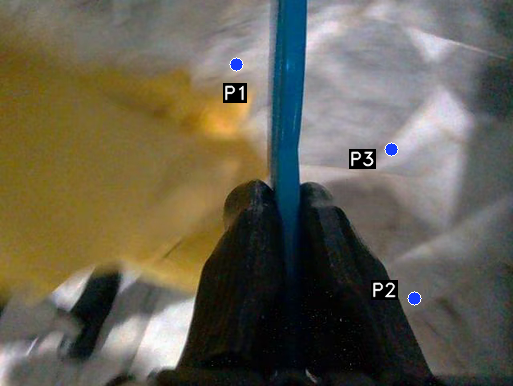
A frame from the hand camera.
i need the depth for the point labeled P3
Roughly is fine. 742 millimetres
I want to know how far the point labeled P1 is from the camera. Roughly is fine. 866 millimetres
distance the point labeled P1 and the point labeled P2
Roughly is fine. 697 millimetres
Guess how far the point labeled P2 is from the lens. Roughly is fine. 634 millimetres
